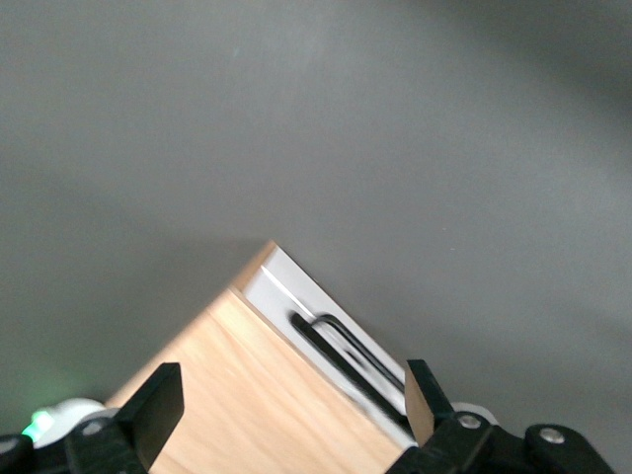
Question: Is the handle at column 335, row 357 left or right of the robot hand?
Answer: right

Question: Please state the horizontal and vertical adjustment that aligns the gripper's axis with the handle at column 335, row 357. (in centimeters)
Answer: right by 2.7 centimeters and down by 8.3 centimeters

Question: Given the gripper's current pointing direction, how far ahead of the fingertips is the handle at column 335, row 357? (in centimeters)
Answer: 23.7 centimeters

